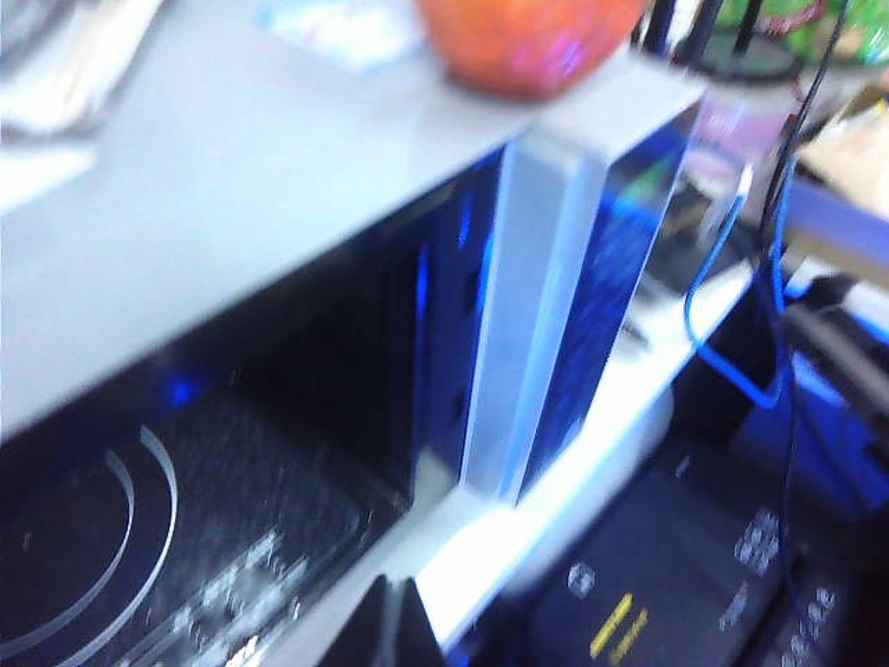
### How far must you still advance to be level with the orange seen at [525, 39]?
The orange seen at [525, 39]: 14 cm.

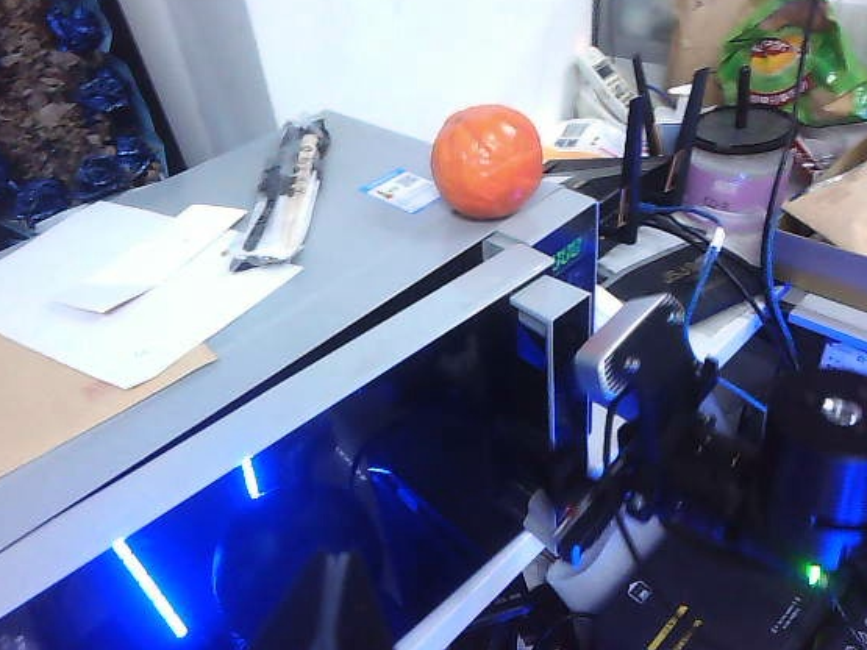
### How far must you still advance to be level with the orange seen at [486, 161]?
The orange seen at [486, 161]: 37 cm.

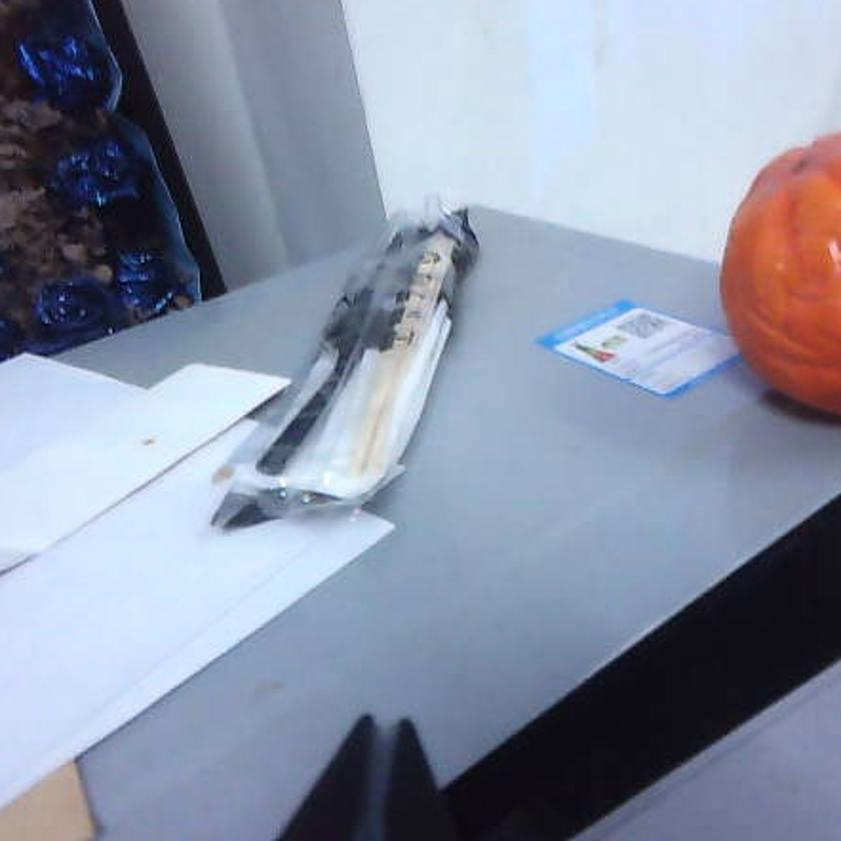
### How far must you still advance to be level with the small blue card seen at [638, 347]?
The small blue card seen at [638, 347]: 20 cm.

